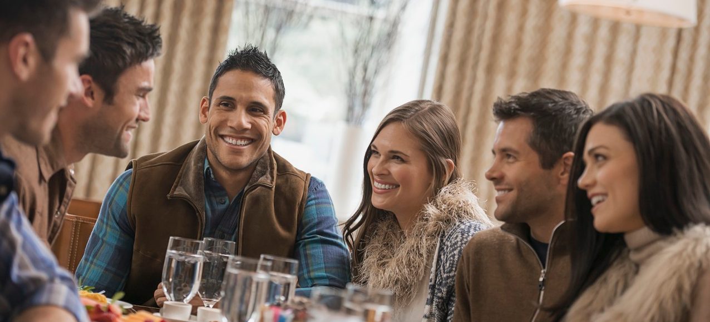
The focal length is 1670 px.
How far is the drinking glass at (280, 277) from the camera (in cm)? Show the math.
Edge pixels: (279, 256), (279, 305)
Physical size ≈ 7.7 cm
Apparent size = 305 - 256 = 49 px
Depth = focal length · physical size / apparent size = 1670 · 7.7 / 49 = 262.4 cm
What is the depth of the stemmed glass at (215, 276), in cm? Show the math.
Edge pixels: (219, 239), (212, 307)
Physical size ≈ 11.8 cm
Apparent size = √((219 - 212)² + (307 - 239)²) = 68 px
Depth = focal length · physical size / apparent size = 1670 · 11.8 / 68 = 289.8 cm
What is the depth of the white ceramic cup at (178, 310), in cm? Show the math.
Edge pixels: (160, 309), (190, 313)
Physical size ≈ 5.1 cm
Apparent size = √((190 - 160)² + (313 - 309)²) = 30 px
Depth = focal length · physical size / apparent size = 1670 · 5.1 / 30 = 283.9 cm
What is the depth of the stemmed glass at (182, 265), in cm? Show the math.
Edge pixels: (187, 238), (177, 302)
Physical size ≈ 10.8 cm
Apparent size = √((187 - 177)² + (302 - 238)²) = 65 px
Depth = focal length · physical size / apparent size = 1670 · 10.8 / 65 = 277.5 cm
